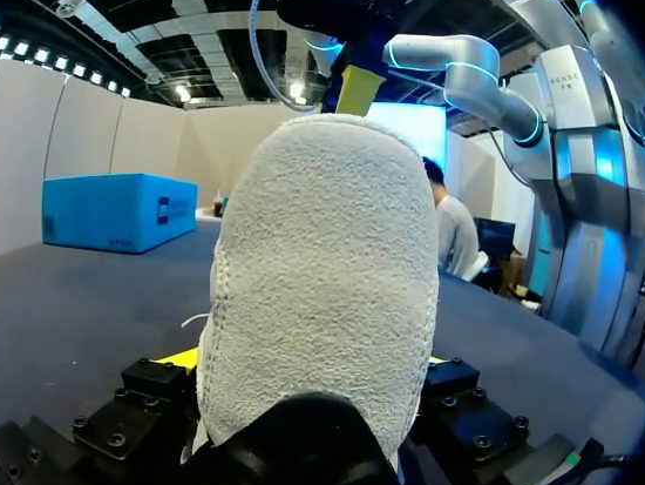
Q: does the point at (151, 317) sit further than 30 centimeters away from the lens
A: No.
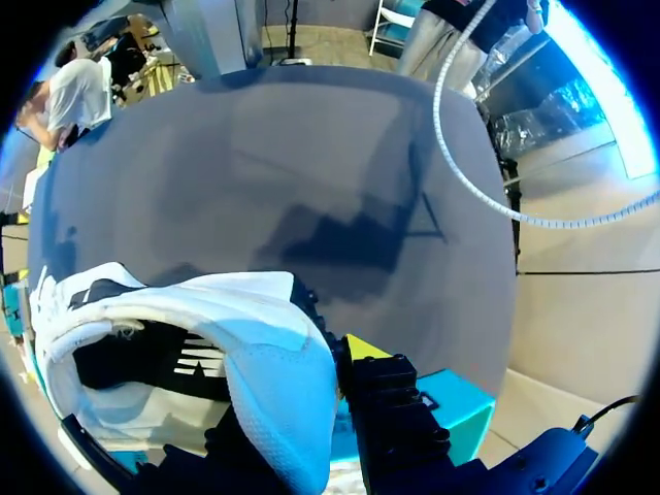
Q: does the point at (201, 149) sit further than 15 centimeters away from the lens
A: Yes.
